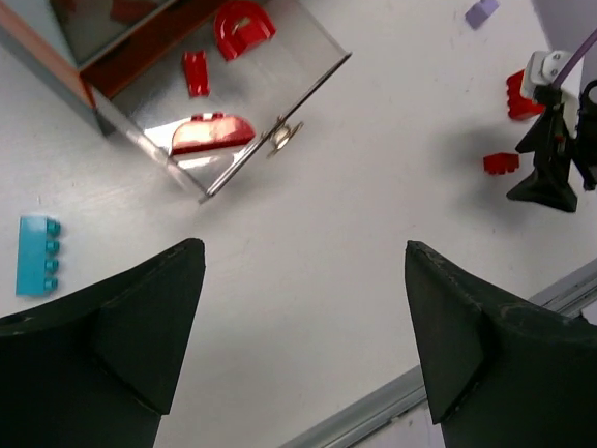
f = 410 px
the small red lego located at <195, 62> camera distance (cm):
32.6
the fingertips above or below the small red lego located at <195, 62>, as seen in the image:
below
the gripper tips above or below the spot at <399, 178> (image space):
below
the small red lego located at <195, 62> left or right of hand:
left
